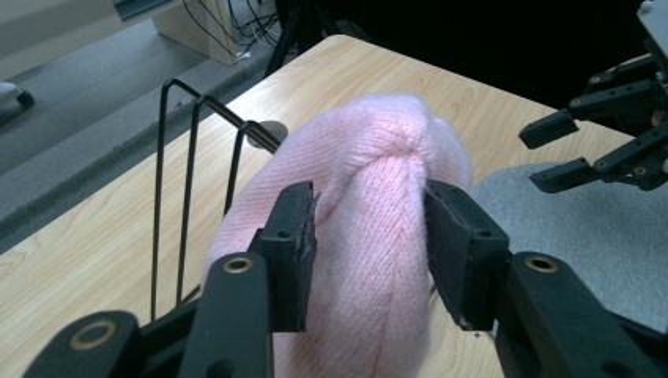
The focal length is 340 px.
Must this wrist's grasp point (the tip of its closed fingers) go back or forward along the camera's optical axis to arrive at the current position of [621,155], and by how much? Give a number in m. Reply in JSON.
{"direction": "forward", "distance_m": 0.128}

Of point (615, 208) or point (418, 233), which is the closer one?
point (418, 233)

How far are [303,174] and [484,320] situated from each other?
0.214 ft

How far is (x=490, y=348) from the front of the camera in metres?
0.256

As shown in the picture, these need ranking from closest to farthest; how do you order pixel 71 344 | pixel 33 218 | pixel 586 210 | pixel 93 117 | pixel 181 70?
pixel 71 344 < pixel 586 210 < pixel 33 218 < pixel 93 117 < pixel 181 70

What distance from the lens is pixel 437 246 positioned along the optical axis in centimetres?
8.9

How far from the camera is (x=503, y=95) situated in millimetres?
450

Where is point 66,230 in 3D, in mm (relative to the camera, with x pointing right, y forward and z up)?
(-260, 330, -40)

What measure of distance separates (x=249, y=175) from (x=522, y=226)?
27.6 cm

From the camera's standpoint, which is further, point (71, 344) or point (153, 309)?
point (153, 309)

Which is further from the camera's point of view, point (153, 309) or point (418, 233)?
point (153, 309)

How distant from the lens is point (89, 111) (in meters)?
1.356

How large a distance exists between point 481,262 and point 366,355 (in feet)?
0.119

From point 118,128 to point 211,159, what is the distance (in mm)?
1154

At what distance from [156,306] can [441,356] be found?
230mm

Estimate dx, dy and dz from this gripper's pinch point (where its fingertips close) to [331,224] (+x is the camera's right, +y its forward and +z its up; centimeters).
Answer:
(-1.0, -1.8, -0.2)

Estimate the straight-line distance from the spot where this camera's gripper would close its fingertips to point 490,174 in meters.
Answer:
0.297

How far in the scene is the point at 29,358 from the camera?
0.849 feet

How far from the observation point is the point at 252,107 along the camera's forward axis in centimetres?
44.1

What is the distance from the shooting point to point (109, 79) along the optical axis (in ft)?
4.890

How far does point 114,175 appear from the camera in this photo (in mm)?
1148

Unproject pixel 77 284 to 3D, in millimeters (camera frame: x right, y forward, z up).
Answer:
(-223, 294, -83)

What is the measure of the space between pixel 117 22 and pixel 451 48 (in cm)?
115.8

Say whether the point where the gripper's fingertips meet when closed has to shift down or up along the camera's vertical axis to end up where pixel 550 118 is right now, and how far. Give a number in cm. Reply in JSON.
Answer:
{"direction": "up", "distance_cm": 6.3}

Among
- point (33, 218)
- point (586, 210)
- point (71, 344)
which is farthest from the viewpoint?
point (33, 218)

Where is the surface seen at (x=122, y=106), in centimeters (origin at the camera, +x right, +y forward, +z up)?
(-85.9, 137.3, 33.5)

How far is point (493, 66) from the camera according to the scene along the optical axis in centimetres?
119.7
